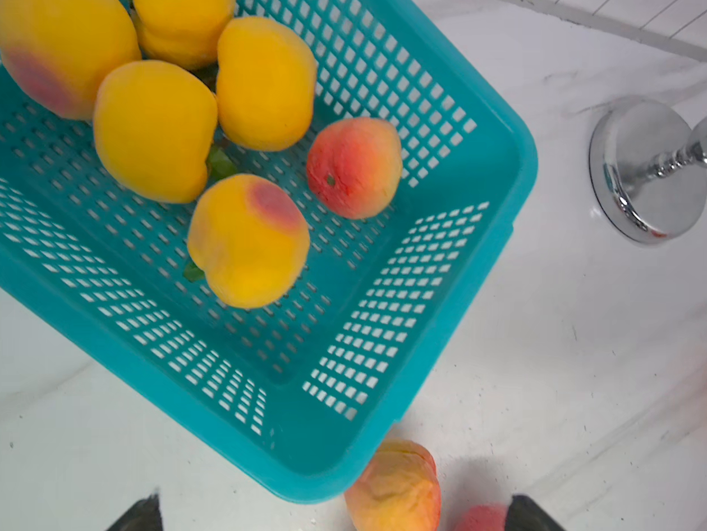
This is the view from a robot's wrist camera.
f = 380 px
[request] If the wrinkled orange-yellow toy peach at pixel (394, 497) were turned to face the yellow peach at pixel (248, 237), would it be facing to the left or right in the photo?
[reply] left
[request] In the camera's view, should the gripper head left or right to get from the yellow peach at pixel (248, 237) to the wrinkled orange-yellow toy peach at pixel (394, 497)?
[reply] right
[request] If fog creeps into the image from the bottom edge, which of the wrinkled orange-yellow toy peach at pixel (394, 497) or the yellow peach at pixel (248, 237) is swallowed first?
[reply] the wrinkled orange-yellow toy peach
